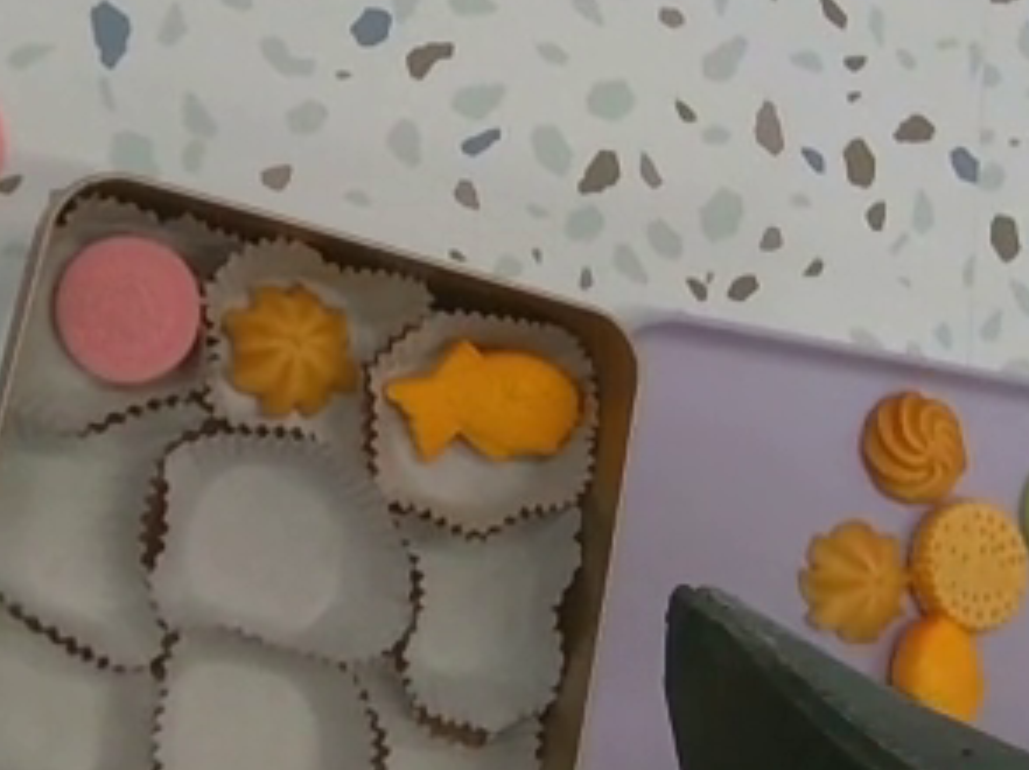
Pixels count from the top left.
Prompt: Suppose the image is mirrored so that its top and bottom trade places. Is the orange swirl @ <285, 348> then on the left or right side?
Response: Left

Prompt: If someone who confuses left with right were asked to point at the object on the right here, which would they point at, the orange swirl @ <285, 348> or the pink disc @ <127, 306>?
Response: The pink disc

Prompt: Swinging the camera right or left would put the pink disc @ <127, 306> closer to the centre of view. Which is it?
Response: Left

